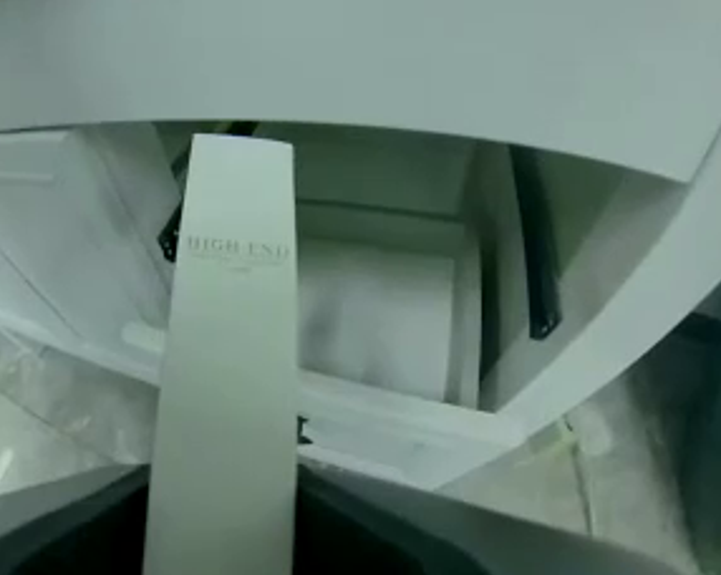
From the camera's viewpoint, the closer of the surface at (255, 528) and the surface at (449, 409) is the surface at (255, 528).
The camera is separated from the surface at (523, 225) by 314mm.
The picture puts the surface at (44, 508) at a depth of 51mm.
